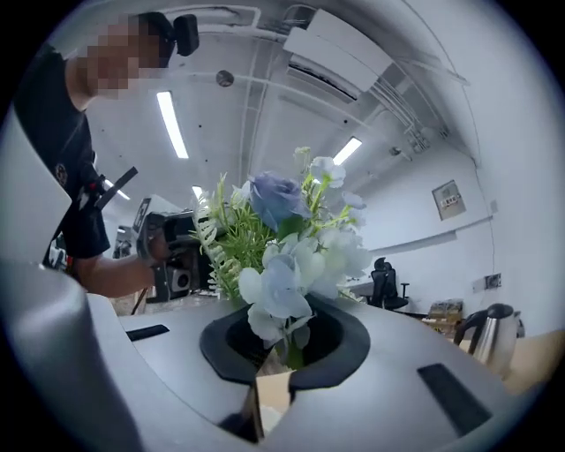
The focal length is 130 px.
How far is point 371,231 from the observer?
280.3cm

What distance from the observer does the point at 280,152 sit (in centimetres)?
260.1

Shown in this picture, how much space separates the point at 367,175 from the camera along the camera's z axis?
98.69 inches

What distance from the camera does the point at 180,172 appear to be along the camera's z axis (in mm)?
3072

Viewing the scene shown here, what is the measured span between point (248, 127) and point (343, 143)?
178.7 centimetres

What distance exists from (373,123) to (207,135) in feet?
10.10

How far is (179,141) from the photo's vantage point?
149.3cm

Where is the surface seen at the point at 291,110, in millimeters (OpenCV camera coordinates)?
(33, -1889, 1734)

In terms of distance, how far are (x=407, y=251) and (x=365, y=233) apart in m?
1.07

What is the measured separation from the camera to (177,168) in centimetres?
289.6

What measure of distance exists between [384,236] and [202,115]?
14.092ft

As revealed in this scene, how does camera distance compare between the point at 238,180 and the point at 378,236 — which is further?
the point at 238,180

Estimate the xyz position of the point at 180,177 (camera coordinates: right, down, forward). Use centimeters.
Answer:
(-329.4, -157.4, 325.0)

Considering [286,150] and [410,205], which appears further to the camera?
[286,150]

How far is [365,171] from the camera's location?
2.55 meters

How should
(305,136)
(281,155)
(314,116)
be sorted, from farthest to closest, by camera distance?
(281,155) → (305,136) → (314,116)

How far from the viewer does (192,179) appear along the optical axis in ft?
11.28

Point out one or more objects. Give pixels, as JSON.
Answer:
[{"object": "flowers", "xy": [281, 266]}]
